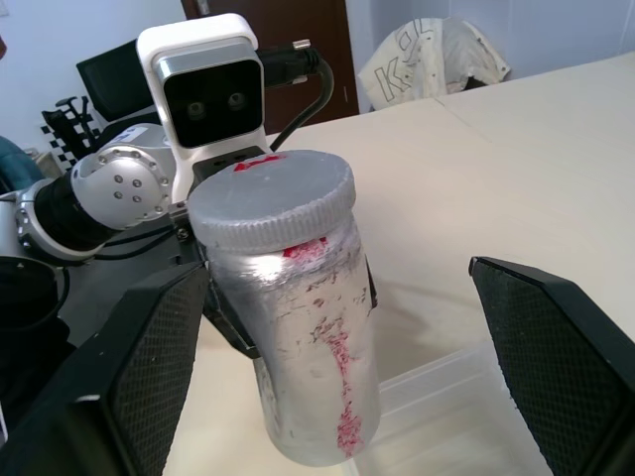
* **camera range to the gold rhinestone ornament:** No gold rhinestone ornament visible.
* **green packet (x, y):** Green packet not visible.
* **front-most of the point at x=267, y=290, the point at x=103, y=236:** The point at x=267, y=290.
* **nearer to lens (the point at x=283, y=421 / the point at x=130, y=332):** The point at x=130, y=332.
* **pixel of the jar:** x=303, y=366
